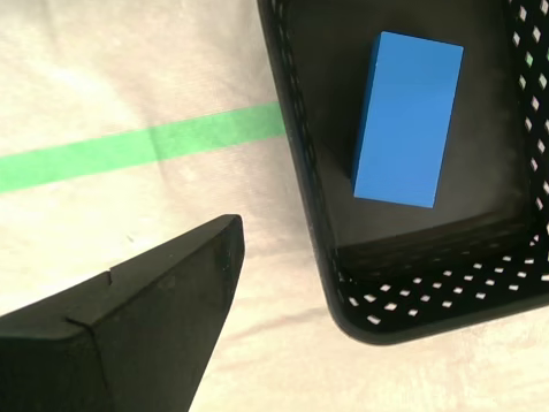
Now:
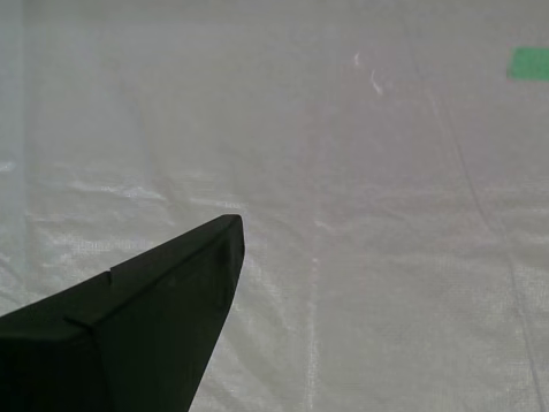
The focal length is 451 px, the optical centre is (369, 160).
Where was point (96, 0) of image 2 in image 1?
out of view
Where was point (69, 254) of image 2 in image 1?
out of view
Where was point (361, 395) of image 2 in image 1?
out of view
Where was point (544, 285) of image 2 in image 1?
hidden
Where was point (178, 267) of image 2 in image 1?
on the gripper
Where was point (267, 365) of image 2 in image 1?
out of view
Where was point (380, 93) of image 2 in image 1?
out of view
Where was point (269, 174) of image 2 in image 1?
out of view
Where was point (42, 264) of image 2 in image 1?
out of view
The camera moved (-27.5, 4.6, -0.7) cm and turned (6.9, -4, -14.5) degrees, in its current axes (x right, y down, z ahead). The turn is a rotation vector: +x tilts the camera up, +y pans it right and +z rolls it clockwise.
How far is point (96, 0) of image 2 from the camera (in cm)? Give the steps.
Same point in image 1: out of view, so can't triangulate
Depth by eye ≈ 26.2 cm
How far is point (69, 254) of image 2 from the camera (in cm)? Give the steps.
Same point in image 1: out of view, so can't triangulate
Depth by eye ≈ 26.8 cm
